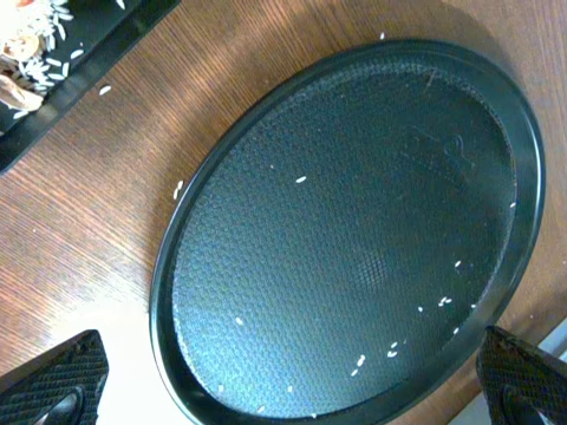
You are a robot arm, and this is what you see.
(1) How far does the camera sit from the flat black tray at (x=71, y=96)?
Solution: approximately 7.1in
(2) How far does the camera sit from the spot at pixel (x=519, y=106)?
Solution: approximately 11.8in
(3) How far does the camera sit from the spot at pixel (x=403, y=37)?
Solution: approximately 10.1in
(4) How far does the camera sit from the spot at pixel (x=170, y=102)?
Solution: approximately 8.5in
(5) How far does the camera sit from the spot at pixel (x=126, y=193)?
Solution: approximately 8.9in
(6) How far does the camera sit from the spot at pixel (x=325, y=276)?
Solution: approximately 11.9in
